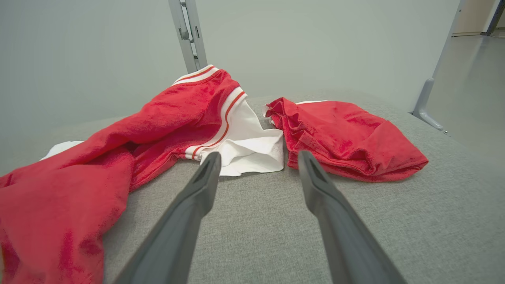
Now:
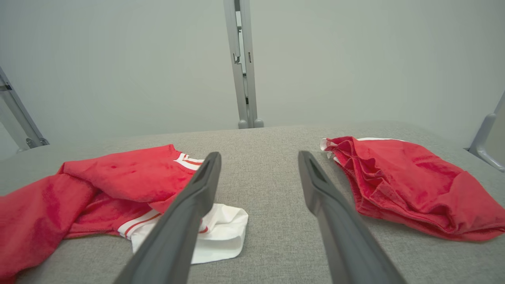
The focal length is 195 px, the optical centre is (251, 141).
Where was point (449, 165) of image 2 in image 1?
[374, 118]
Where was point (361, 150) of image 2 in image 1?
[289, 109]
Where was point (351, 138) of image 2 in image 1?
[282, 99]
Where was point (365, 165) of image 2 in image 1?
[292, 121]
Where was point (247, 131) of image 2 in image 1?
hidden
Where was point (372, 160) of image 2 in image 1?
[296, 115]
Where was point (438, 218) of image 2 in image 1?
[359, 162]
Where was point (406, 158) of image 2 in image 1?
[337, 115]
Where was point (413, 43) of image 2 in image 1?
[357, 12]
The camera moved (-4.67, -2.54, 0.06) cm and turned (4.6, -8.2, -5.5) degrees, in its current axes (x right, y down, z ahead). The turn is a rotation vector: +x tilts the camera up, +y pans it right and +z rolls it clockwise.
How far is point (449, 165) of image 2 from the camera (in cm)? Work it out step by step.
Same point in image 1: (374, 118)
Lens distortion: too large to triangulate
Estimated depth: about 23.6 cm
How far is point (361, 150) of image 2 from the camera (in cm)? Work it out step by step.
Same point in image 1: (289, 109)
Lens distortion: small
With the camera's turn undone = (289, 109) rotated by (-4.6, 8.2, 5.5) degrees = (321, 129)
Parallax in x = 321 - 361 = -40 px
Pixels from centre = 321 - 251 = 70 px
Depth = (focal length * move right - pixels from centre * move ahead) / parallax = (195 * (-4.67) - 70 * 0.06) / (-40) = (-910.65 - 4.2) / (-40) = -914.85 / (-40) = 22.9 cm
